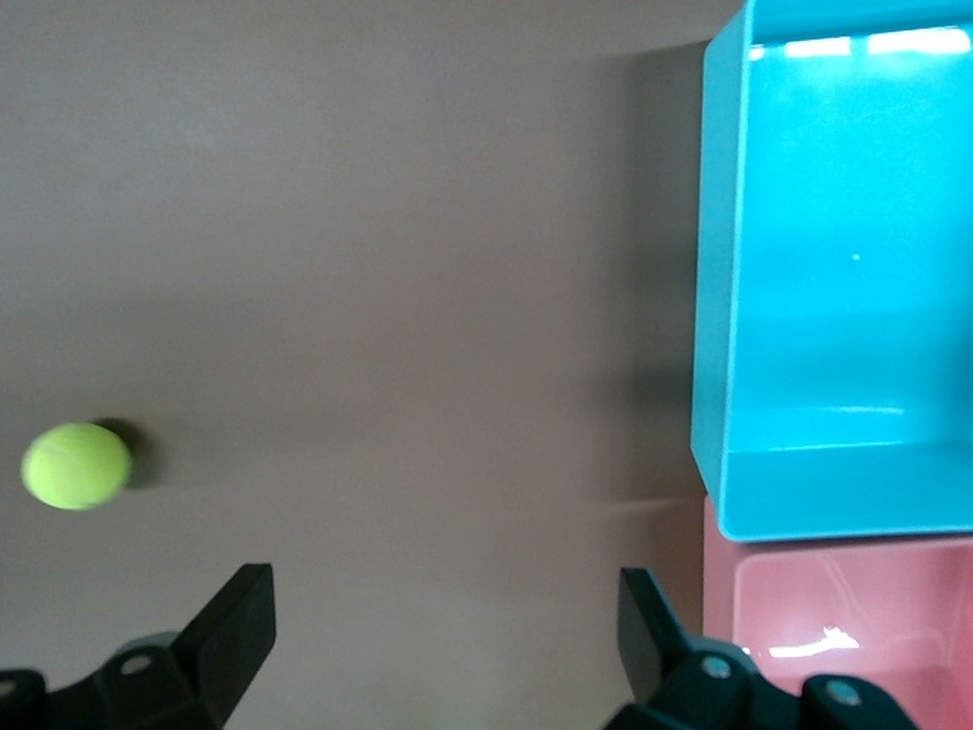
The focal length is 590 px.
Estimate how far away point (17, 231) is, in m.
0.423
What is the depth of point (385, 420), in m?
0.463
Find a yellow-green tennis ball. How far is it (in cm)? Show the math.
Pixel: (76, 467)
Endpoints: (76, 423), (76, 508)
Apparent size = 508 - 423 = 85 px
Real size: about 6.5 cm
Depth = focal length * real size / apparent size = 590 * 6.5 / 85 = 45.1 cm
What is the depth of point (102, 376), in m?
0.458
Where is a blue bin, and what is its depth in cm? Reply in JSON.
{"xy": [832, 388], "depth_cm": 44.5}
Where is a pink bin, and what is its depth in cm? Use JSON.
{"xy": [873, 609], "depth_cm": 50.9}
